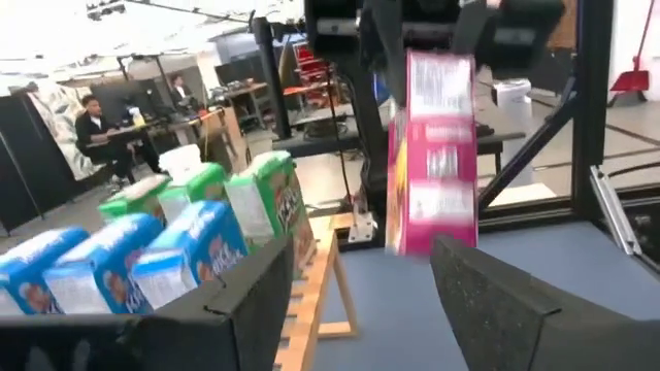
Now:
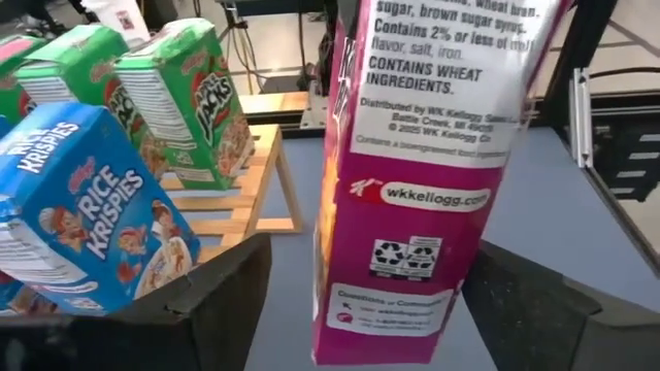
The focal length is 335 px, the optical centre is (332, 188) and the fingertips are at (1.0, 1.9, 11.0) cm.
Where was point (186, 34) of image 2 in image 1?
[272, 161]
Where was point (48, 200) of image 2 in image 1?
[201, 257]
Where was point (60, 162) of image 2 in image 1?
[207, 233]
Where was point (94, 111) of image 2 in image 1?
[223, 205]
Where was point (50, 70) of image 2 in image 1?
[181, 191]
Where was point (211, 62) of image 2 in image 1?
[287, 179]
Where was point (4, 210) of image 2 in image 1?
[181, 259]
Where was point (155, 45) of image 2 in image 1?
[252, 168]
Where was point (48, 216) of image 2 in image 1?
[200, 268]
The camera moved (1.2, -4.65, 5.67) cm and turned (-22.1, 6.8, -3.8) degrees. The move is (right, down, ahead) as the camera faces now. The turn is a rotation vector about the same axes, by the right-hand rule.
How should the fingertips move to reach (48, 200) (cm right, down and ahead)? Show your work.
In image 1: (201, 257)
Lens distortion: small
Without the rotation = (201, 257) rotated by (22.1, -6.8, 3.8) degrees = (152, 115)
Disparity in x = 152 − 48 = 104 px
Pixels from centre = 152 − 332 = -180 px
Depth = (focal length × move right − pixels from centre × move ahead) / disparity = (335 × 1.2 − (-180) × 5.67) / 104 = (402 − (-1020.6)) / 104 = 1422.6 / 104 = 13.7 cm
Right of the camera ≈ -11.8 cm
Down from the camera ≈ 0.5 cm
Offset = (right, down, depth) − fingertips = (-11.8, 0.5, 13.7) − (1.0, 1.9, 11.0) = (-12.8, -1.4, 2.7) cm
Would closing now pinch that exact spot? no
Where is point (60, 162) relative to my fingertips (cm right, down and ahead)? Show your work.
In image 1: (207, 233)
Lens distortion: small
Without the rotation = (207, 233) rotated by (22.1, -6.8, 3.8) degrees = (156, 90)
Disparity in x = 156 − 60 = 96 px
Pixels from centre = 156 − 332 = -176 px
Depth = (focal length × move right − pixels from centre × move ahead) / disparity = (335 × 1.2 − (-176) × 5.67) / 96 = (402 − (-997.92)) / 96 = 1399.92 / 96 = 14.6 cm
Right of the camera ≈ -12.1 cm
Down from the camera ≈ -1.2 cm
Offset = (right, down, depth) − fingertips = (-12.1, -1.2, 14.6) − (1.0, 1.9, 11.0) = (-13.1, -3.1, 3.6) cm
Would closing now pinch that exact spot? no
